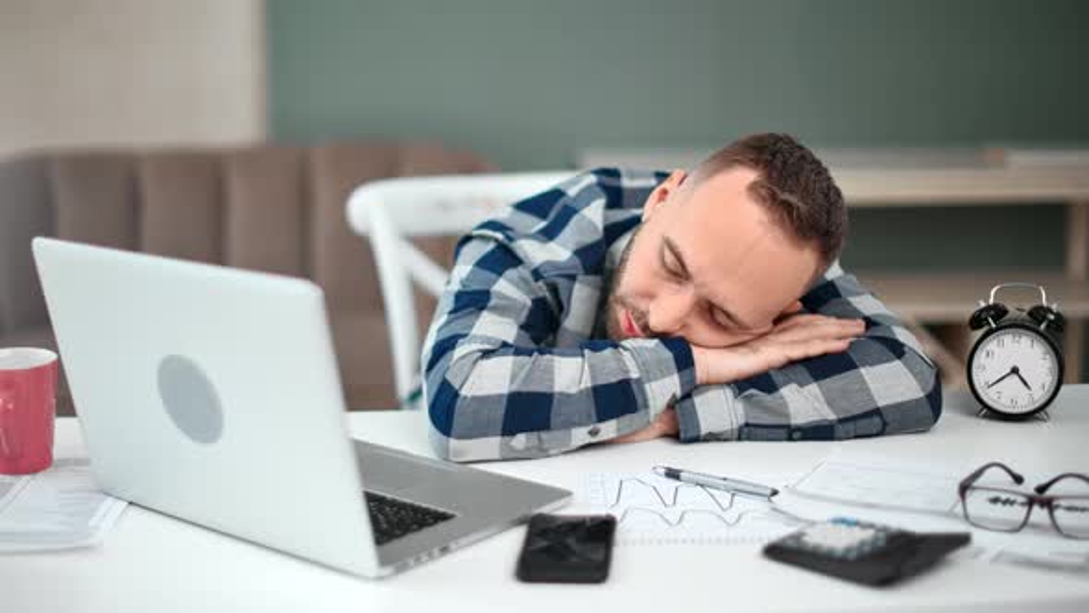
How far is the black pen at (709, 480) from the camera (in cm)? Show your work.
Edges: (653, 470), (778, 493)
Real size across the line of sight ≈ 11.9 cm
Apparent size = √((778 - 653)² + (493 - 470)²) = 127 px
Focal length ≈ 1360 px
Depth = focal length × real size / apparent size = 1360 × 11.9 / 127 = 127.4 cm
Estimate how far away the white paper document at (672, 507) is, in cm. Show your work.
Edges: (574, 504), (772, 505)
Real size across the line of sight ≈ 17.7 cm
Apparent size = √((772 - 574)² + (505 - 504)²) = 198 px
Depth = focal length × real size / apparent size = 1360 × 17.7 / 198 = 121.6 cm
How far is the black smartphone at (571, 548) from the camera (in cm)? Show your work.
Edges: (520, 549), (613, 548)
Real size across the line of sight ≈ 7.4 cm
Apparent size = √((613 - 520)² + (549 - 548)²) = 93 px
Depth = focal length × real size / apparent size = 1360 × 7.4 / 93 = 108.2 cm
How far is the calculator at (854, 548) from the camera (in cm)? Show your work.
Edges: (763, 554), (971, 538)
Real size across the line of sight ≈ 16.5 cm
Apparent size = √((971 - 763)² + (554 - 538)²) = 209 px
Depth = focal length × real size / apparent size = 1360 × 16.5 / 209 = 107.4 cm
